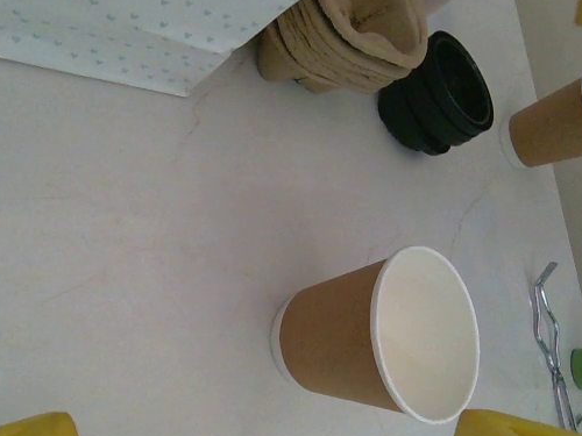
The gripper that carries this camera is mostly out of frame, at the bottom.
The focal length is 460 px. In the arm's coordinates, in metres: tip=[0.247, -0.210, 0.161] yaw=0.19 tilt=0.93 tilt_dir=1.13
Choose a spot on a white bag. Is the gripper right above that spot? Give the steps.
White bag: at (149, 37)
Going straight down, the gripper lands at: (66, 409)
Offset right in the image ≈ 0.007 m
Offset up in the image ≈ 0.166 m
Image right, in the arm's axes = (cos(yaw), sin(yaw)) = (cos(0.19), sin(0.19)) = (0.982, 0.189)
Image up, in the arm's axes = (-sin(yaw), cos(yaw)) = (-0.189, 0.982)
Move = offset right × image right + offset up × image up = 0.007 × (0.982, 0.189) + 0.166 × (-0.189, 0.982) = (-0.025, 0.164) m
Target = tip + move = (0.247, -0.210) + (-0.025, 0.164) = (0.222, -0.046) m
Length of the move = √((-0.025)² + 0.164²) = 0.166 m
Lined up (within 0.02 m)? 0.166 ≥ 0.02, so no
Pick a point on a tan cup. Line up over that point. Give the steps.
Tan cup: at (335, 343)
Going straight down, the gripper lands at: (66, 409)
Offset right in the image ≈ 0.107 m
Offset up in the image ≈ 0.029 m
Image right, in the arm's axes = (cos(yaw), sin(yaw)) = (cos(0.19), sin(0.19)) = (0.982, 0.189)
Image up, in the arm's axes = (-sin(yaw), cos(yaw)) = (-0.189, 0.982)
Move = offset right × image right + offset up × image up = 0.107 × (0.982, 0.189) + 0.029 × (-0.189, 0.982) = (0.100, 0.049) m
Target = tip + move = (0.247, -0.210) + (0.100, 0.049) = (0.347, -0.161) m
Length of the move = √(0.100² + 0.049²) = 0.111 m
Lined up to begin with (within 0.02 m)? 0.111 ≥ 0.02, so no
